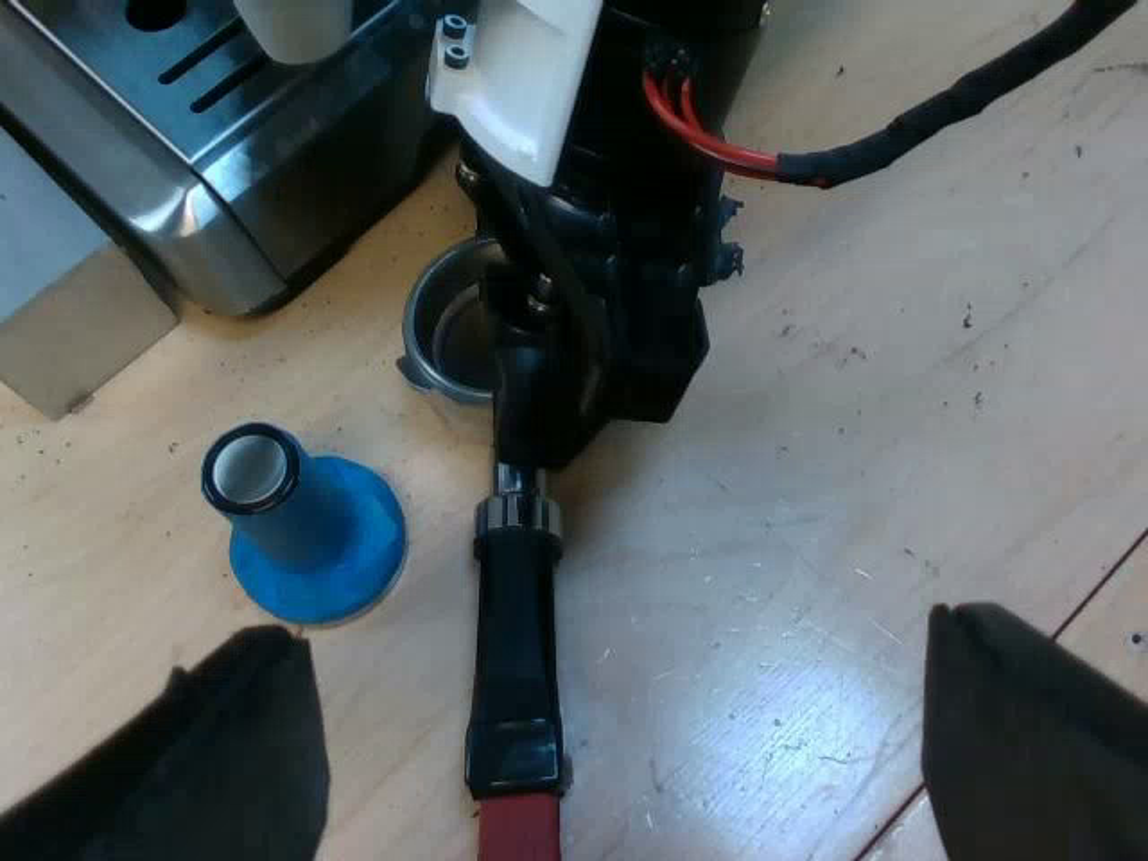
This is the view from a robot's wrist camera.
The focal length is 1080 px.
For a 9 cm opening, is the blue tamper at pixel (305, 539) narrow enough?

yep

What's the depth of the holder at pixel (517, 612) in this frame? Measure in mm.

295 mm

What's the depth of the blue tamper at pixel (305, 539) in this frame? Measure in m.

0.288 m

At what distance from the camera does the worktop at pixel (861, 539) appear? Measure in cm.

32.6 cm

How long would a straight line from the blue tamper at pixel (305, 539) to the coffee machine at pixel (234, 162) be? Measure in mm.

114 mm

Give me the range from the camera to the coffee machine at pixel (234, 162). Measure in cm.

31.6 cm

